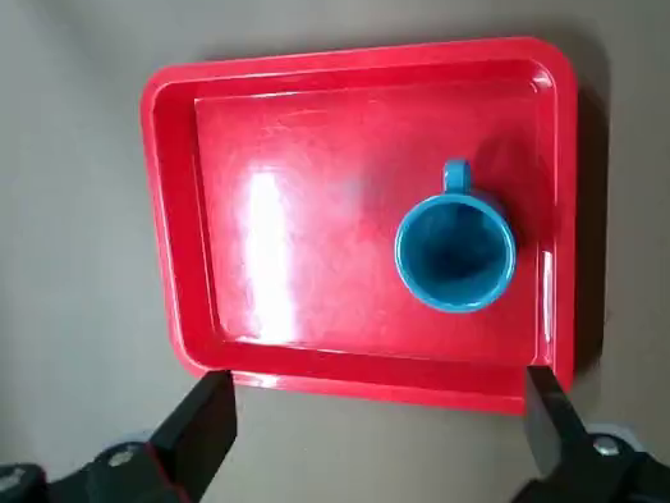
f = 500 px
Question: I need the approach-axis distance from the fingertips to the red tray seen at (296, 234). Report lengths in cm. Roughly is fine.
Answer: 26

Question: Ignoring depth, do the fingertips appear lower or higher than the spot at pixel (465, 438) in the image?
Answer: higher

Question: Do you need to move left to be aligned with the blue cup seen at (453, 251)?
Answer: no

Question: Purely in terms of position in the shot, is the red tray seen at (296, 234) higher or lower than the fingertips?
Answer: higher

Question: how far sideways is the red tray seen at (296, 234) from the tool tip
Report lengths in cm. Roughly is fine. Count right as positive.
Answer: -9

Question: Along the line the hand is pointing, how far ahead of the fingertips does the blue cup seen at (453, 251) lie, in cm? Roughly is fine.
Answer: 22

